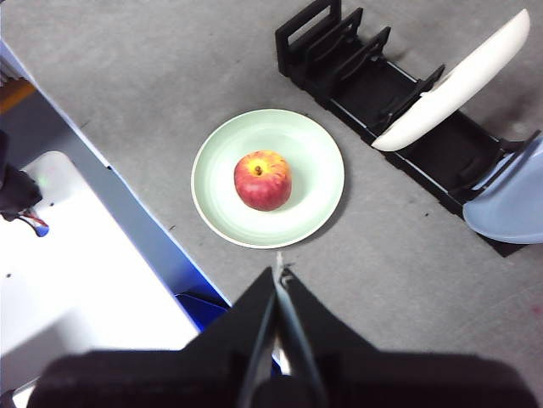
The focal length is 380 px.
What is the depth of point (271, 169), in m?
0.453
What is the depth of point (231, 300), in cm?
46.5
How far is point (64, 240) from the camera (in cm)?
50.8
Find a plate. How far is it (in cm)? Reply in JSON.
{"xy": [315, 182], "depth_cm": 50.9}
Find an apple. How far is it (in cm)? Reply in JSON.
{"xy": [262, 179], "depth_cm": 44.8}
